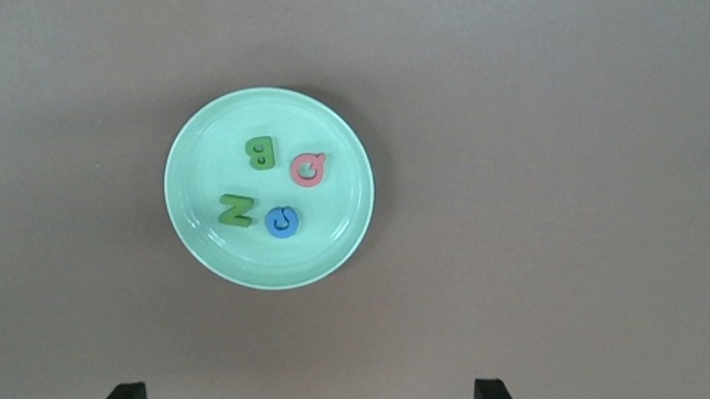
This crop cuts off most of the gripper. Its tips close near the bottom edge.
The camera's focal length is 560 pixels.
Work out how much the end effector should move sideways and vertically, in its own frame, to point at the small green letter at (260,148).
Left: 6.9 cm / up: 5.6 cm
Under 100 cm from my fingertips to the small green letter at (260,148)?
Yes
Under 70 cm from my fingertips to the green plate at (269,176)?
Yes
